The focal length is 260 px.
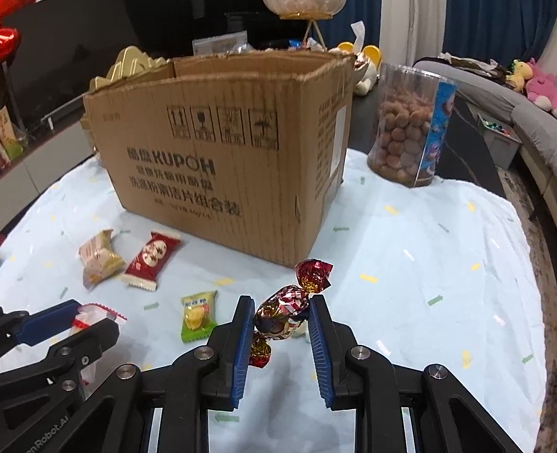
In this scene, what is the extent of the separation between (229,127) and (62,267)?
25.7cm

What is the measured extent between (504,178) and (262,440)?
5.267 ft

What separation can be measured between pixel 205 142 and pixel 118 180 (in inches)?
5.96

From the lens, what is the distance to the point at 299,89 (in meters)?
0.12

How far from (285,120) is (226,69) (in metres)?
0.20

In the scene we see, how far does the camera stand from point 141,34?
3.903ft

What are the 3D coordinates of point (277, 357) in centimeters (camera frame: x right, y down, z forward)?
(-0.1, 8.8, 16.2)

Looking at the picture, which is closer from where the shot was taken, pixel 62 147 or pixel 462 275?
pixel 462 275

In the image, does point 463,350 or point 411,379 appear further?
point 463,350

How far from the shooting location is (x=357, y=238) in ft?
0.78

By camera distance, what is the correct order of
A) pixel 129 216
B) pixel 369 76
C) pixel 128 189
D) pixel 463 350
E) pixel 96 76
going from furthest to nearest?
pixel 96 76
pixel 369 76
pixel 129 216
pixel 128 189
pixel 463 350

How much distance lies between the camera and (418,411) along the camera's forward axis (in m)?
0.06

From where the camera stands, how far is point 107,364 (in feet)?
0.50

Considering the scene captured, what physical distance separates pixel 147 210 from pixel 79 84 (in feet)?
4.79

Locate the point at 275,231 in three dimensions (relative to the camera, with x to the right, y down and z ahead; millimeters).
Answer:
(-2, 4, 191)

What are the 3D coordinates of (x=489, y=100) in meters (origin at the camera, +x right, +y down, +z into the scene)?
(1.331, -0.809, 1.114)

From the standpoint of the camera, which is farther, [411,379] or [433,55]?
[433,55]

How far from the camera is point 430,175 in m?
0.29

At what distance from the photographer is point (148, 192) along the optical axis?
0.23 metres

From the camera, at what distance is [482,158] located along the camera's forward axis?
374 millimetres

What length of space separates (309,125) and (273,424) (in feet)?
0.58

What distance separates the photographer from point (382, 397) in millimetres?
53

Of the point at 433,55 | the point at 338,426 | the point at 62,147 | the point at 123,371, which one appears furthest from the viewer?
the point at 433,55
